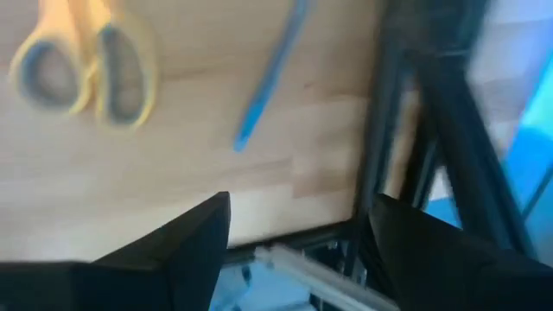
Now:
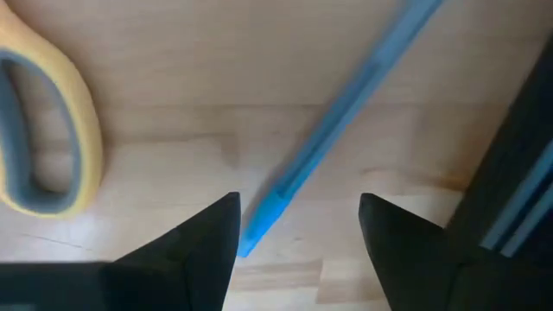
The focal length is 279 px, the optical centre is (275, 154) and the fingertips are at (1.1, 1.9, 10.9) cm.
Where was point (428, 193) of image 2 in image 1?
[346, 99]
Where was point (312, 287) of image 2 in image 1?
[288, 183]
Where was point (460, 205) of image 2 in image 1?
[368, 106]
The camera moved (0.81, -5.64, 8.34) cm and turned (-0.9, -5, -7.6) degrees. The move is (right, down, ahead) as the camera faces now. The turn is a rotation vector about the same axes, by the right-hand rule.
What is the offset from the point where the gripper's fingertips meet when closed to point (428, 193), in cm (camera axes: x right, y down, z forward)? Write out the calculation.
Match in image 1: (346, 99)
Lens distortion: small
Without the rotation = (346, 99) rotated by (0.9, 5, 7.6) degrees = (380, 105)
Shift in y = 105 - 193 = -88 px
Pixels from centre = 105 - 154 = -49 px
Depth = (focal length * move down - pixels from centre * move ahead) / shift = (279 * (-5.64) - (-49) * 8.34) / (-88) = (-1573.56 - (-408.66)) / (-88) = -1164.9 / (-88) = 13.2 cm
Right of the camera = (x - centre x) * depth / focal length = (428 - 275) * 13.2 / 279 = 7.2 cm
Down from the camera = (y - centre y) * depth / focal length = (193 - 154) * 13.2 / 279 = 1.8 cm
Offset = (right, down, depth) - fingertips = (7.2, 1.8, 13.2) - (1.1, 1.9, 10.9) = (6.1, -0.1, 2.3) cm
Is that point where the fingertips would close? no
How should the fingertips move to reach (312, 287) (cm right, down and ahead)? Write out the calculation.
Match in image 1: (288, 183)
Lens distortion: small
Without the rotation = (288, 183) rotated by (0.9, 5, 7.6) degrees = (309, 182)
Shift in y = 182 - 287 = -105 px
Pixels from centre = 182 - 154 = 28 px
Depth = (focal length * move down - pixels from centre * move ahead) / shift = (279 * (-5.64) - 28 * 8.34) / (-105) = (-1573.56 - 233.52) / (-105) = -1807.08 / (-105) = 17.2 cm
Right of the camera = (x - centre x) * depth / focal length = (312 - 275) * 17.2 / 279 = 2.3 cm
Down from the camera = (y - centre y) * depth / focal length = (287 - 154) * 17.2 / 279 = 8.2 cm
Offset = (right, down, depth) - fingertips = (2.3, 8.2, 17.2) - (1.1, 1.9, 10.9) = (1.2, 6.3, 6.3) cm
Is that point where the fingertips would close? no
